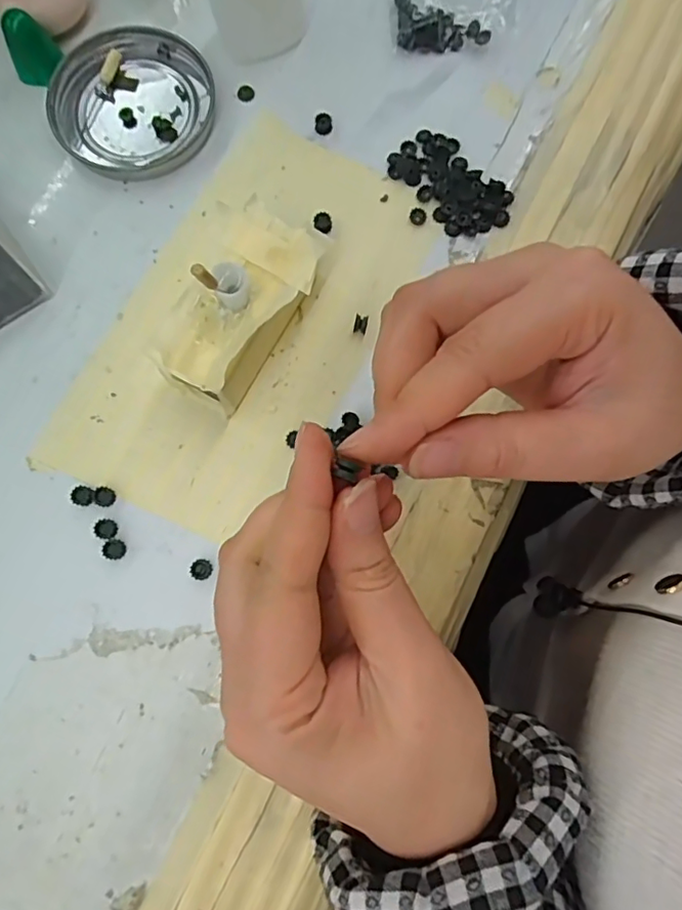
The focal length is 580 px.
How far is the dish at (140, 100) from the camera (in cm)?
28.7
